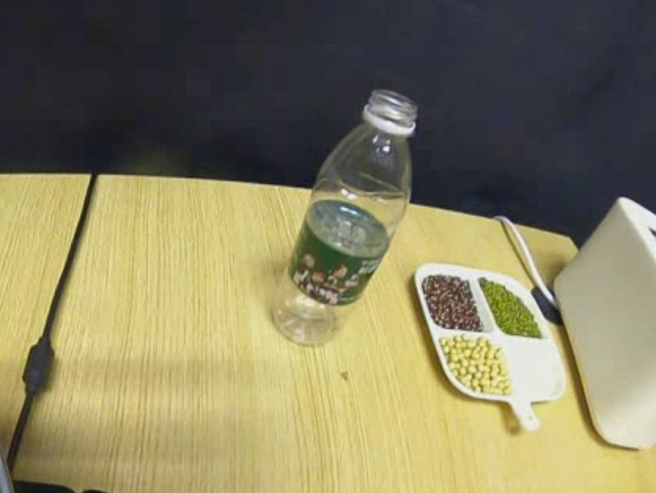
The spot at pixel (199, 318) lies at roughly 40.7 cm from the camera.
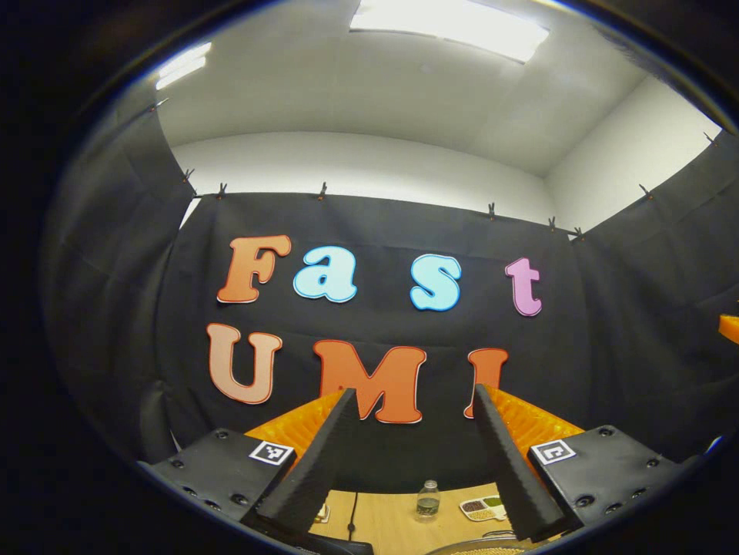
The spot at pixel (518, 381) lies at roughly 49.6 cm from the camera.
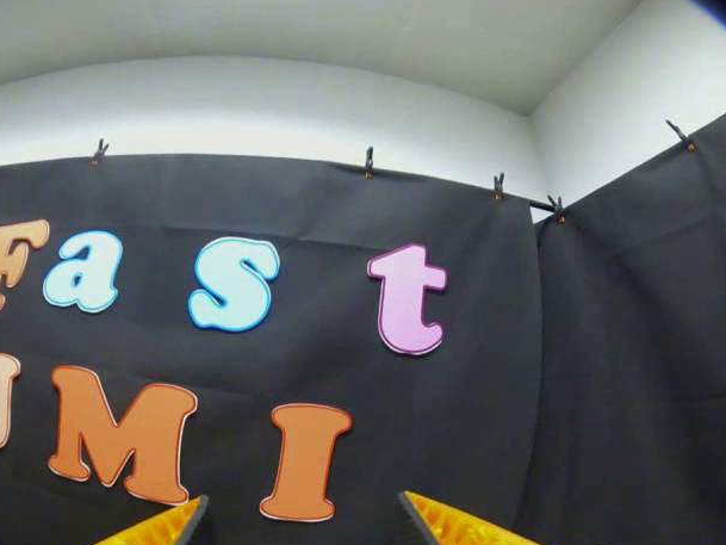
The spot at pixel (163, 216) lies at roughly 74.8 cm from the camera.
